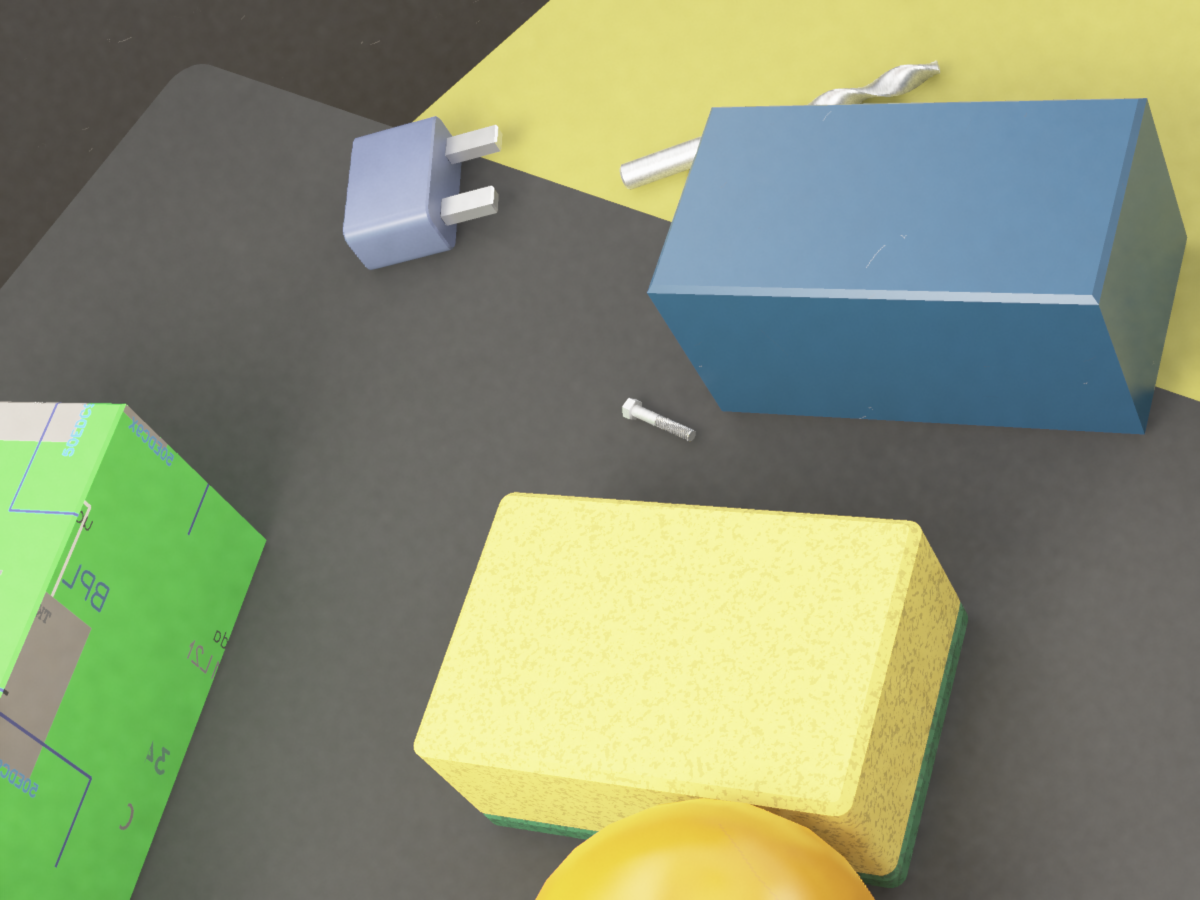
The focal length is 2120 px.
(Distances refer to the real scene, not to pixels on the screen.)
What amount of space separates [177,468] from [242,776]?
7.6 centimetres

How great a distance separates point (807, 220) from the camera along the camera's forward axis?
1.524 feet

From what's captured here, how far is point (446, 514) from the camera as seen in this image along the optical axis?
53.0 cm

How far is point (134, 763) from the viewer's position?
1.652 feet

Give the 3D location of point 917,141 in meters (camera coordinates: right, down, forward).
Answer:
(0.070, -0.068, 0.464)

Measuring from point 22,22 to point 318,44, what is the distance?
4.99 inches

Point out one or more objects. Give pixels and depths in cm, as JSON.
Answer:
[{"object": "bolt", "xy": [656, 419], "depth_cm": 51.5}, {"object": "charger", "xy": [413, 190], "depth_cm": 57.1}]

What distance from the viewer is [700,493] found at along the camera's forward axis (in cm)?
50.2

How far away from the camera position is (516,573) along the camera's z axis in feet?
1.51

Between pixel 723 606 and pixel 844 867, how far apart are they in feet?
0.21

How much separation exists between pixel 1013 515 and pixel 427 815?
5.85 inches

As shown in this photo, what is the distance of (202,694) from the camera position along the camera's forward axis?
52.6 centimetres

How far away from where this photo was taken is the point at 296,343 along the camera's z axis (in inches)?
22.96

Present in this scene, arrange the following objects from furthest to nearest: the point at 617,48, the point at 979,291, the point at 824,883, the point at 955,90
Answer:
the point at 617,48 > the point at 955,90 > the point at 979,291 > the point at 824,883

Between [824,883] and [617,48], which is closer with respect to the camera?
[824,883]

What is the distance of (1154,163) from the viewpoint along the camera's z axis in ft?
1.50

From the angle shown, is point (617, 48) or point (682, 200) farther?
point (617, 48)

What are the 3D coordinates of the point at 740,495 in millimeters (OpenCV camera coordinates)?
(33, 11, 497)
